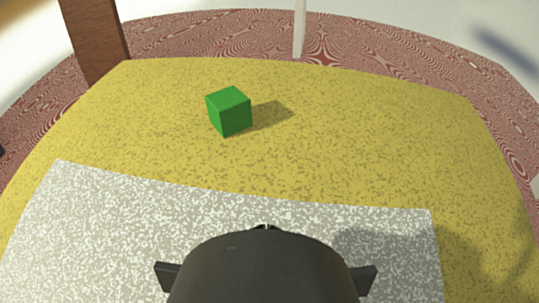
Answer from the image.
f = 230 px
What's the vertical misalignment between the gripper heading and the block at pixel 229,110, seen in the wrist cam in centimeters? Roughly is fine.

up 6

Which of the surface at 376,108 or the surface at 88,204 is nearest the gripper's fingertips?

surface at 88,204

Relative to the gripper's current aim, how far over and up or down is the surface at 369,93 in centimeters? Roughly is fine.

right 16, up 7

